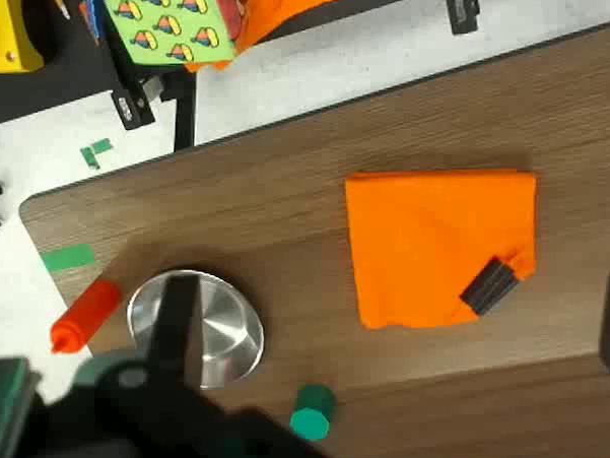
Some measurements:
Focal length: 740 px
From this vantage point, how far off is point (415, 242)? 64.3 cm
What's the straight distance from the pan seen at (231, 325) over to point (297, 450)? 64.6 cm
Can you estimate how far point (355, 130) is from point (465, 172)? 9.6 cm
How far does the camera sit from point (355, 130)? 62.2 cm
hey which is further back, the pan seen at (231, 325) or point (47, 319) point (47, 319)
